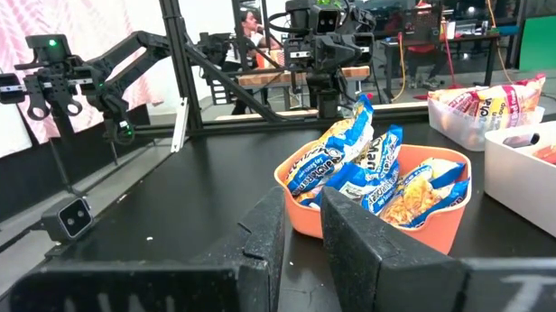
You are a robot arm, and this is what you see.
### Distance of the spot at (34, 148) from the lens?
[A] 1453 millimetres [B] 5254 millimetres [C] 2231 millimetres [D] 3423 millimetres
[C]

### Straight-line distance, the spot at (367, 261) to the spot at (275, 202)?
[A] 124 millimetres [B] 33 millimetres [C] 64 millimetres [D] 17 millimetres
[B]

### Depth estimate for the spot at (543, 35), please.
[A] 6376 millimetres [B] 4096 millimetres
[B]

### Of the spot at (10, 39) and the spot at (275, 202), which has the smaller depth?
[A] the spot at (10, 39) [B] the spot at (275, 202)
[B]

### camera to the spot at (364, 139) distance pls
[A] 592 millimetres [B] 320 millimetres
[B]

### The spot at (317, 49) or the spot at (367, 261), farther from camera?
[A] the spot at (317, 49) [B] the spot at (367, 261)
[A]

